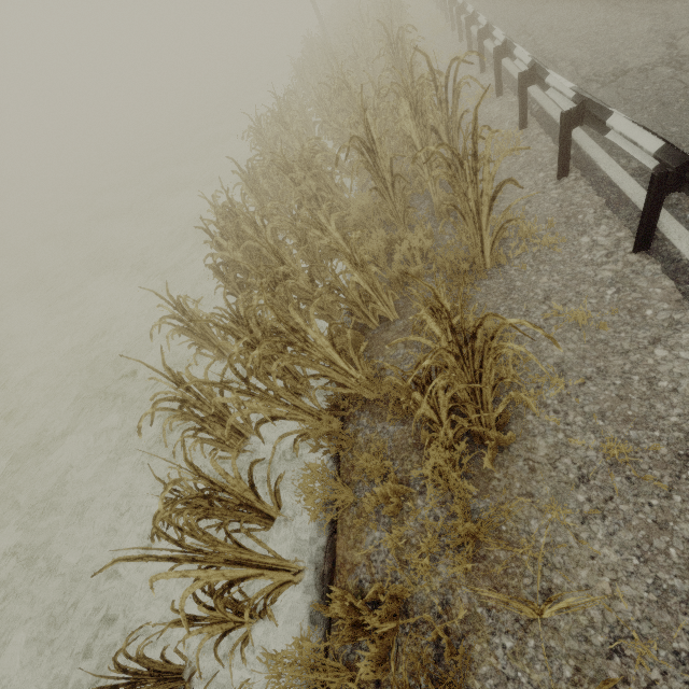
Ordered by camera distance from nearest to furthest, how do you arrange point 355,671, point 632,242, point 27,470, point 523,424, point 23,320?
point 355,671
point 523,424
point 632,242
point 27,470
point 23,320

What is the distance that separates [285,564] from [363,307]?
2.88 meters

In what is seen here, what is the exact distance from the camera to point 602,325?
10.9 feet

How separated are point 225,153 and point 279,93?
7988mm

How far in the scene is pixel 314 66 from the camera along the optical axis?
1350cm

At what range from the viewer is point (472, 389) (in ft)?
8.64

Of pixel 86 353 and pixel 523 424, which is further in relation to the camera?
pixel 86 353

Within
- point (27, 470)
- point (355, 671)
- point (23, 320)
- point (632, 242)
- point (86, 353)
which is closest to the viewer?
point (355, 671)

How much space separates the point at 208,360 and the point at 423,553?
516cm

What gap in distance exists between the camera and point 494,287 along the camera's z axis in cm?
424

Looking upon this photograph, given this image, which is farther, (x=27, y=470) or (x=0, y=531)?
(x=27, y=470)

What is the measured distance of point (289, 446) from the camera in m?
4.54

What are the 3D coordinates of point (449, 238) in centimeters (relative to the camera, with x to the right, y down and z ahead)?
(158, -160, 519)

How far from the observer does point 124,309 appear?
9812 mm

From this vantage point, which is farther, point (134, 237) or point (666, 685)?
point (134, 237)

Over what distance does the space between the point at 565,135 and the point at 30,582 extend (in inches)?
379

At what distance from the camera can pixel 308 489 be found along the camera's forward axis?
10.3 feet

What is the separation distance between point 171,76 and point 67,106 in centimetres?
2384

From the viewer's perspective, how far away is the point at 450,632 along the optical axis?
2.42 metres

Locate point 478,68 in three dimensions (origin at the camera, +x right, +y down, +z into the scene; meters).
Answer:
(3.61, -7.43, 9.27)

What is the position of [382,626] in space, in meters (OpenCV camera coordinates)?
(0.26, 1.92, 2.34)

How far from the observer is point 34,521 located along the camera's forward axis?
5.66 m
